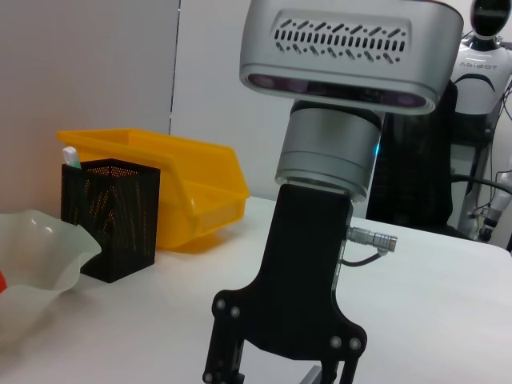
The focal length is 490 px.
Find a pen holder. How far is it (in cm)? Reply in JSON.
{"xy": [109, 196], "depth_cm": 47.2}
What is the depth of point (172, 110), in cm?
94.8
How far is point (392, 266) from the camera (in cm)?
63.0
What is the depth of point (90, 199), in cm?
48.3
